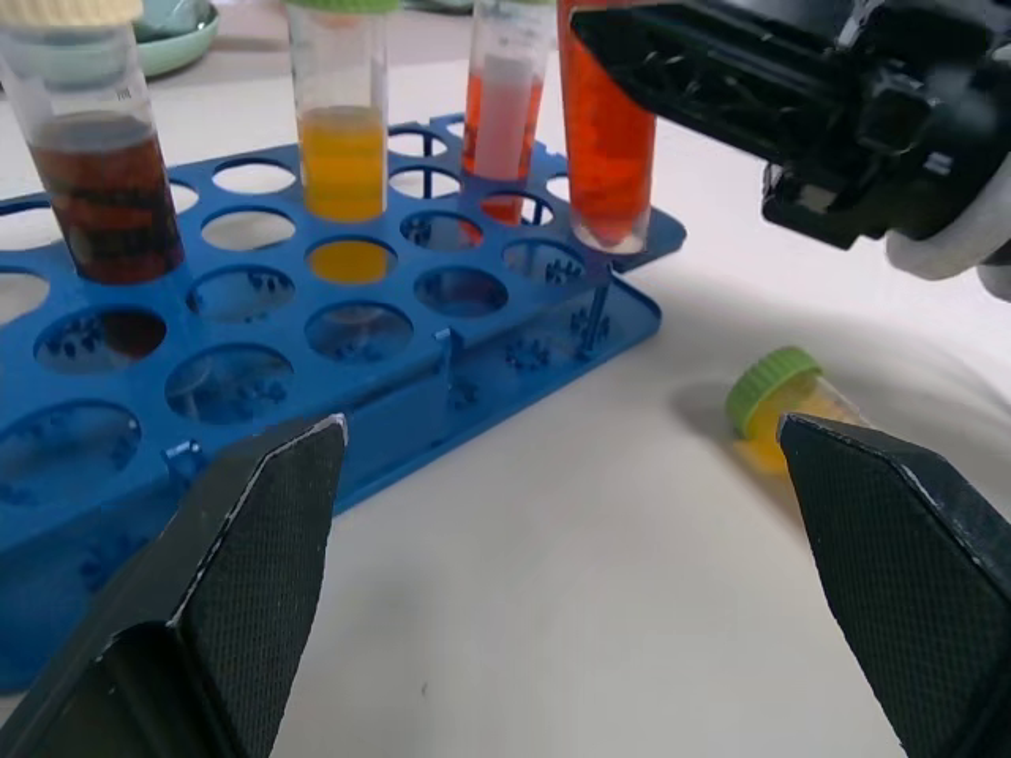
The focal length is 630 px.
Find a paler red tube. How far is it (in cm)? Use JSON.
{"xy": [507, 111], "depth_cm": 23.7}
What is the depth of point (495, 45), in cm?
22.2
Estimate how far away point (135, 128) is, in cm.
15.4
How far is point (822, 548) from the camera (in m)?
0.090
